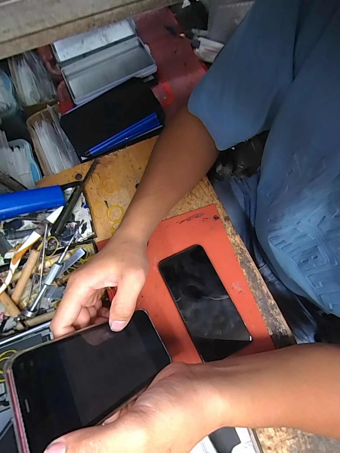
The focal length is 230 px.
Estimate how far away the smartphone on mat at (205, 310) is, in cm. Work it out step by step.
Edge pixels: (178, 253), (230, 355)
Physical size across the view ≈ 16.8 cm
Size in the image = √((230 − 178)² + (355 − 253)²) = 114 px
Depth = focal length × physical size ÷ size in the image = 230 × 16.8 ÷ 114 = 33.9 cm
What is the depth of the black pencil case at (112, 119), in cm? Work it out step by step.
Edge pixels: (70, 142), (157, 98)
Physical size across the view ≈ 18.3 cm
Size in the image = √((157 − 70)² + (142 − 98)²) = 97 px
Depth = focal length × physical size ÷ size in the image = 230 × 18.3 ÷ 97 = 43.4 cm
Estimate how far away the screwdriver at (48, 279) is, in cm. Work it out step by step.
Edge pixels: (77, 233), (26, 317)
Physical size across the view ≈ 14.7 cm
Size in the image = √((77 − 26)² + (317 − 233)²) = 98 px
Depth = focal length × physical size ÷ size in the image = 230 × 14.7 ÷ 98 = 34.5 cm
